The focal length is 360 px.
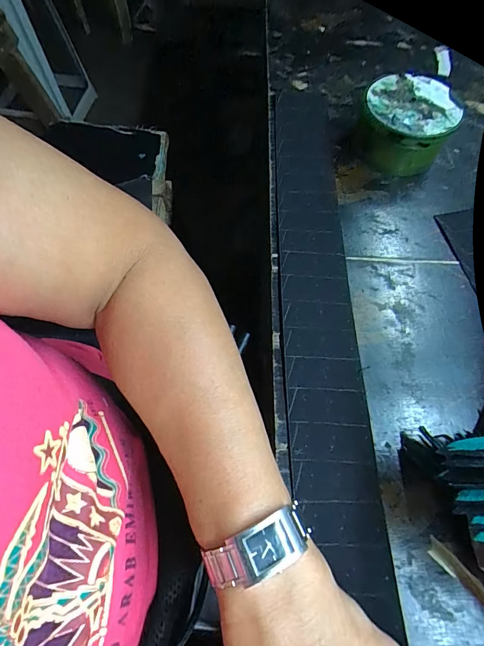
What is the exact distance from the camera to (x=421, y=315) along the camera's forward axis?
32.6 centimetres

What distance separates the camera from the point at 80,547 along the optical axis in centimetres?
17.7

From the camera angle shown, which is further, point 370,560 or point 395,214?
point 395,214

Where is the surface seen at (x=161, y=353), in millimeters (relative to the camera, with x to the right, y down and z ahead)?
(-44, 17, 193)

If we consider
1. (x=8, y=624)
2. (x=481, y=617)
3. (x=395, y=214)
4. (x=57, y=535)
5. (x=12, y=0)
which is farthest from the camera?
(x=12, y=0)

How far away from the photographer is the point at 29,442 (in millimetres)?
150

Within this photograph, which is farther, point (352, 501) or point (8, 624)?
point (352, 501)

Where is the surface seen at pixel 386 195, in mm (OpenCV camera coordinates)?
(156, -138, 385)

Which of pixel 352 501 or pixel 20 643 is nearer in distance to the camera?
pixel 20 643

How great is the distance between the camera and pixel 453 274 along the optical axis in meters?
0.345

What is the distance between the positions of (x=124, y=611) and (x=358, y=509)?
0.163 meters

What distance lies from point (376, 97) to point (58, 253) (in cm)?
35.7

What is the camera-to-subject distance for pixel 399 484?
26.8 cm

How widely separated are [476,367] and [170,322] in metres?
0.268

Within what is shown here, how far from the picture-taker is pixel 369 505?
25.9cm

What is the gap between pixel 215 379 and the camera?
192 mm

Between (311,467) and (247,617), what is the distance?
12.0cm

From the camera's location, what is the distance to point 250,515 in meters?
0.171

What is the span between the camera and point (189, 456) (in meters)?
0.185

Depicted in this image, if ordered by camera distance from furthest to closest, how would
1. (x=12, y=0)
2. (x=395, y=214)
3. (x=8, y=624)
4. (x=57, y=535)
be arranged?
1. (x=12, y=0)
2. (x=395, y=214)
3. (x=57, y=535)
4. (x=8, y=624)

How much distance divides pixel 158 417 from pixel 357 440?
0.529ft

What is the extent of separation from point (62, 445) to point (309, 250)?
270mm

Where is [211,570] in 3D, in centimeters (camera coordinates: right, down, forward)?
(-1.5, 12.1, 17.4)
